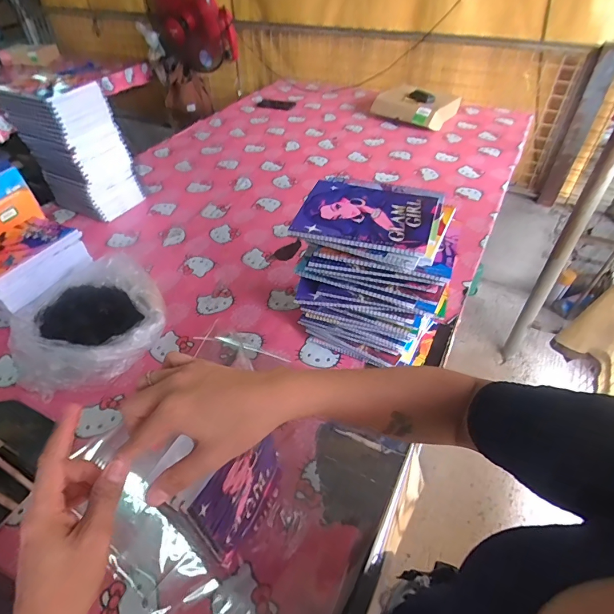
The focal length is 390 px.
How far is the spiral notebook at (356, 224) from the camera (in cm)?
58.9
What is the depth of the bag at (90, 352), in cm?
77.0
